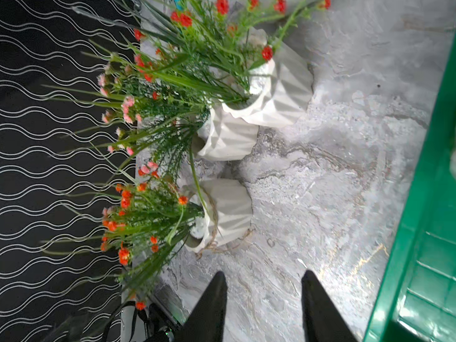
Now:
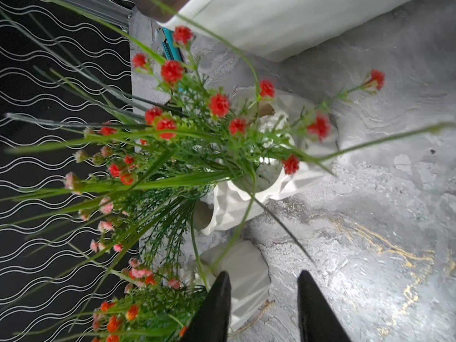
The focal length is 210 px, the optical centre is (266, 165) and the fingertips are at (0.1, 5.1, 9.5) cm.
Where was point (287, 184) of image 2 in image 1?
[269, 102]
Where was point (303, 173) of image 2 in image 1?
[282, 96]
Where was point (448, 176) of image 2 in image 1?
[388, 103]
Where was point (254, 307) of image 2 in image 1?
[237, 228]
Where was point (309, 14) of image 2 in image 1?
out of view
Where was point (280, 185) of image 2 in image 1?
[262, 99]
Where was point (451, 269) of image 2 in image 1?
[386, 174]
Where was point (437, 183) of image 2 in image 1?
[381, 109]
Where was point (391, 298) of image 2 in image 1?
[344, 206]
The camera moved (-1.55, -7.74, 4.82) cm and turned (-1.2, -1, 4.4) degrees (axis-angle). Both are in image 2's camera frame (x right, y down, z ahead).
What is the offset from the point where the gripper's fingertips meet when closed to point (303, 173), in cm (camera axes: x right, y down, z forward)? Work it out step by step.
Match in image 1: (282, 96)
Lens distortion: small
Without the rotation = (282, 96) rotated by (1.2, 1, -4.4) degrees = (280, 90)
Parallax in y = 90 − 173 = -83 px
Pixels from centre = 90 − 165 = -75 px
Depth = (focal length × move down − pixels from centre × move ahead) ÷ parallax = (210 × (-7.74) − (-75) × 4.82) ÷ (-83) = (-1625.4 − (-361.5)) ÷ (-83) = -1263.9 ÷ (-83) = 15.2 cm
Right of the camera = (x − centre x) × depth ÷ focal length = (303 − 266) × 15.2 ÷ 210 = 2.7 cm
Down from the camera = (y − centre y) × depth ÷ focal length = (173 − 165) × 15.2 ÷ 210 = 0.6 cm
Offset = (right, down, depth) − fingertips = (2.7, 0.6, 15.2) − (0.1, 5.1, 9.5) = (2.6, -4.5, 5.7) cm
Would closing now pinch that exact spot? no
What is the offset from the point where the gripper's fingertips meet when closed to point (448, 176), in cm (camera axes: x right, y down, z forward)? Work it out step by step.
Match in image 1: (388, 103)
Lens distortion: small
Without the rotation = (388, 103) rotated by (1.2, 1, -4.4) degrees = (388, 88)
Parallax in y = 88 − 176 = -88 px
Pixels from centre = 88 − 165 = -77 px
Depth = (focal length × move down − pixels from centre × move ahead) ÷ parallax = (210 × (-7.74) − (-77) × 4.82) ÷ (-88) = (-1625.4 − (-371.14)) ÷ (-88) = -1254.26 ÷ (-88) = 14.3 cm
Right of the camera = (x − centre x) × depth ÷ focal length = (448 − 266) × 14.3 ÷ 210 = 12.4 cm
Down from the camera = (y − centre y) × depth ÷ focal length = (176 − 165) × 14.3 ÷ 210 = 0.7 cm
Offset = (right, down, depth) − fingertips = (12.4, 0.7, 14.3) − (0.1, 5.1, 9.5) = (12.3, -4.4, 4.8) cm
Would closing now pinch that exact spot? no
